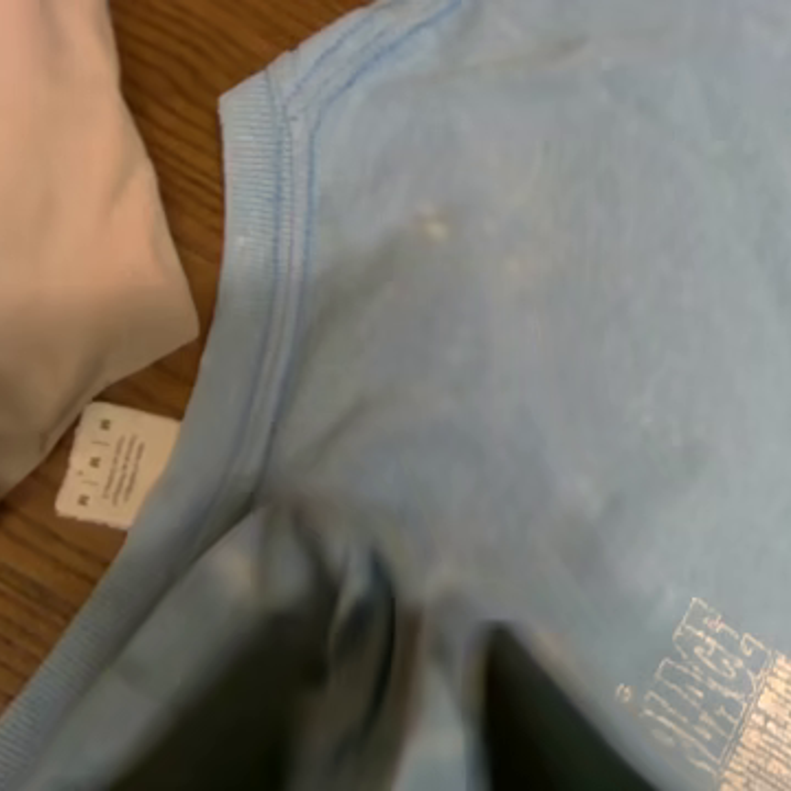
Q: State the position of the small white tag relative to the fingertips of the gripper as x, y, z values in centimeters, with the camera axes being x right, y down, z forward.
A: (-6.1, -2.4, 6.8)
